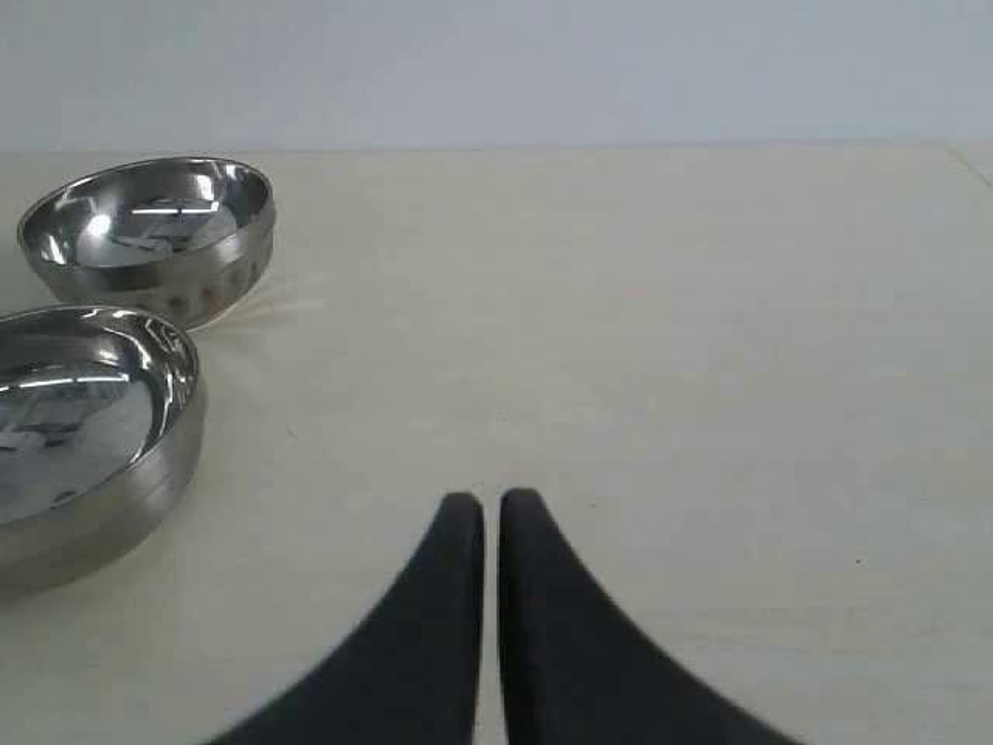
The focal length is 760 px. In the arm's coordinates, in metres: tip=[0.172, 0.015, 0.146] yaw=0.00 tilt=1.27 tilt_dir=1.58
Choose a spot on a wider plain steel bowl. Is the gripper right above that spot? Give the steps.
Wider plain steel bowl: at (79, 433)
Where the gripper would land: below the image
Offset right in the image ≈ -0.185 m
Offset up in the image ≈ 0.173 m
Image right, in the arm's axes = (cos(yaw), sin(yaw)) = (cos(0.00), sin(0.00)) = (1.000, 0.000)
Image up, in the arm's axes = (-sin(yaw), cos(yaw)) = (0.000, 1.000)
Move = offset right × image right + offset up × image up = -0.185 × (1.000, 0.000) + 0.173 × (0.000, 1.000) = (-0.185, 0.173) m
Goal = tip + move = (0.172, 0.015) + (-0.185, 0.173) = (-0.013, 0.188) m
Length of the move = √((-0.185)² + 0.173²) = 0.253 m
Lined up (within 0.02 m)? 0.253 ≥ 0.02, so no
